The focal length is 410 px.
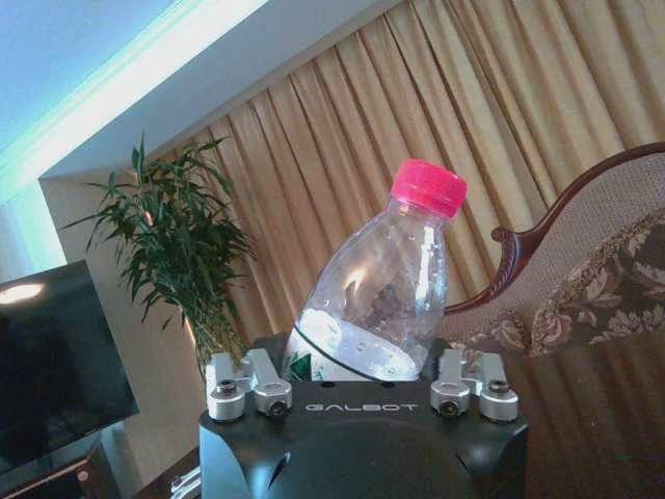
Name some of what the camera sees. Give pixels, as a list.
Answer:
- bottle (379, 286)

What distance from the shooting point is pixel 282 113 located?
267.5 cm

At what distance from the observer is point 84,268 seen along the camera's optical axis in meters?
2.325

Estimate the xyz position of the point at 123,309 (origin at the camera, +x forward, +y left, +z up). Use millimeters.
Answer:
(2729, 1381, -388)

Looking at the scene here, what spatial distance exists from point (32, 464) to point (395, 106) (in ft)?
9.169

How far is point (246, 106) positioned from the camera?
109.30 inches

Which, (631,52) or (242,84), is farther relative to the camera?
(242,84)

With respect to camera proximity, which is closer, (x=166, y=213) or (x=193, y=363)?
(x=166, y=213)

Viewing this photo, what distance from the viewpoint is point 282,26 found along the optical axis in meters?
2.003

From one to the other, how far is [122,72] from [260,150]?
3.052ft

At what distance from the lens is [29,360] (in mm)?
2163

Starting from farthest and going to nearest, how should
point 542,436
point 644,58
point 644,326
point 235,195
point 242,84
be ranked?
point 235,195 > point 242,84 > point 644,58 > point 644,326 > point 542,436

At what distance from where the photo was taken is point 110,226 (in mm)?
2852

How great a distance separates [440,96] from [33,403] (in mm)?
2757

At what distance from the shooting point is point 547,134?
6.897 feet

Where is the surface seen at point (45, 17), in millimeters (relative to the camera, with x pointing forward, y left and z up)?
(1675, 1173, 974)

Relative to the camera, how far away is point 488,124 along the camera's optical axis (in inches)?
84.58

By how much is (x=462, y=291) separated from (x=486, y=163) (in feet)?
2.359
